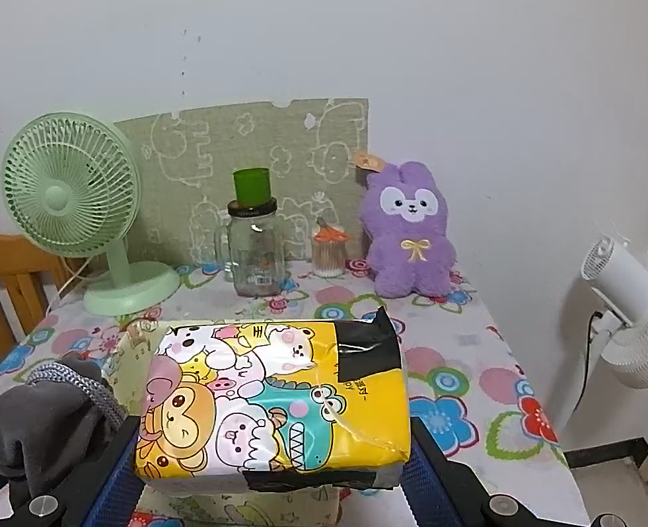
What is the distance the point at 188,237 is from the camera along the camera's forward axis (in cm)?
72.1

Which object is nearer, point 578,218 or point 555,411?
point 578,218

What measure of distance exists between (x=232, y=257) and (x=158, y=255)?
230 mm

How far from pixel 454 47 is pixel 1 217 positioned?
945 millimetres

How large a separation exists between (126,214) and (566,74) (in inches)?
30.60

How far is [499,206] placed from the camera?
70.0cm

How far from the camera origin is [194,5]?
55.4 cm

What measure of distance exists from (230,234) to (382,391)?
1.671ft

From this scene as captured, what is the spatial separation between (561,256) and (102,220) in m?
0.821

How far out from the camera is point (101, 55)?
1.885ft

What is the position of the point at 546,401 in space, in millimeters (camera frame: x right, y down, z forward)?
(580, 324, 886)

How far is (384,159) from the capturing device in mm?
672

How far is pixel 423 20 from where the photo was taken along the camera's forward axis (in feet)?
1.880

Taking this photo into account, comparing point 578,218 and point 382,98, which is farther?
point 578,218

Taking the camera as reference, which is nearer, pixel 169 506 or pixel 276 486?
pixel 276 486

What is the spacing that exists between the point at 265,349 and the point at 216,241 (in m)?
0.643

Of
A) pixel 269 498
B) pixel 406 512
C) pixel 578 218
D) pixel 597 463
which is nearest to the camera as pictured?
pixel 269 498

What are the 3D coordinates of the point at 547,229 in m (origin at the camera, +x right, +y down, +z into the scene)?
(0.440, -0.079, 0.714)

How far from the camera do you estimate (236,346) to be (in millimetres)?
111

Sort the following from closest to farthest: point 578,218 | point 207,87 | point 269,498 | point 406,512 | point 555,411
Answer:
point 269,498, point 406,512, point 207,87, point 578,218, point 555,411

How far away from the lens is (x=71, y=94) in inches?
23.52

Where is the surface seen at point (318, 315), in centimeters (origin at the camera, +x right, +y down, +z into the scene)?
(-0.7, 7.1, 55.8)

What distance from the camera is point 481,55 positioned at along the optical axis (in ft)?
1.952
